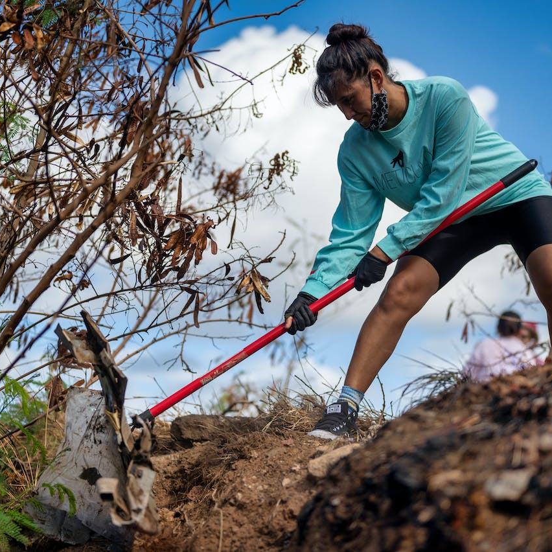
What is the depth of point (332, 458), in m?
2.719
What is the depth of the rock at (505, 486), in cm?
144.6
